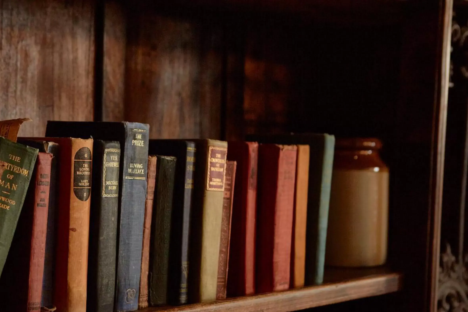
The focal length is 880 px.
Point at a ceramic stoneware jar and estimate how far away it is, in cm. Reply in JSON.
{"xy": [358, 204], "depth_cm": 125.8}
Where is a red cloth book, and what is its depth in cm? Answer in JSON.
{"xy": [27, 253], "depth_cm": 89.4}
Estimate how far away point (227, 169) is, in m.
1.053
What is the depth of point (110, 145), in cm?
93.8
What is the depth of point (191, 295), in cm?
102.3
